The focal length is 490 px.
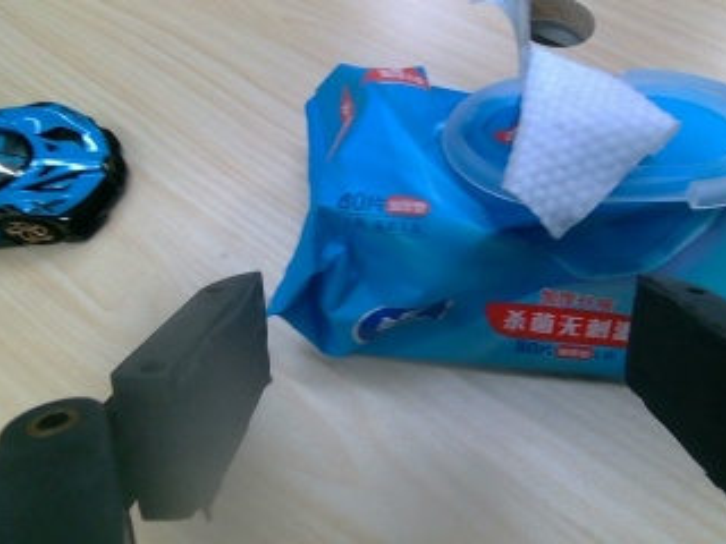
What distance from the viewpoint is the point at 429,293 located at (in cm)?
15.1

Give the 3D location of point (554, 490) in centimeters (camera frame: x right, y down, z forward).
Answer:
(7.0, 8.0, 17.3)

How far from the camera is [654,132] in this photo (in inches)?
4.61

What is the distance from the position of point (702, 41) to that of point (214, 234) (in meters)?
0.298

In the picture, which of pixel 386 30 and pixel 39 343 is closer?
pixel 39 343

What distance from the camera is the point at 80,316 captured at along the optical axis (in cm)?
22.2

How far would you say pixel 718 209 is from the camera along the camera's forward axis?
0.136m

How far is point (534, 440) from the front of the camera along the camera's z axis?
18.1 cm

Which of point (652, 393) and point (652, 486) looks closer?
point (652, 393)

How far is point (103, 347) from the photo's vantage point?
214 millimetres

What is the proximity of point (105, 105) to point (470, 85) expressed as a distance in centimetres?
20.1

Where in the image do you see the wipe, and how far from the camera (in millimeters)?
(584, 141), 121 millimeters

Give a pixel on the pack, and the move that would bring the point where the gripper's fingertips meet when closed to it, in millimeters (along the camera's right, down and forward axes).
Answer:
[513, 259], offset (29, -10, 40)

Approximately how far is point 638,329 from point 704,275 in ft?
0.269

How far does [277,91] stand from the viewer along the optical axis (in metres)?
0.276

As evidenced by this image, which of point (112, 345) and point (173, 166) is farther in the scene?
point (173, 166)

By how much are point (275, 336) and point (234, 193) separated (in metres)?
0.079

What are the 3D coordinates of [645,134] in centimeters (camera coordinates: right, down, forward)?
(7.1, -3.4, 11.7)

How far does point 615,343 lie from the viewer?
0.558 feet

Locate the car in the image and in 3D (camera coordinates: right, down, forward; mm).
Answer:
(5, 171), at (-158, -45, 232)
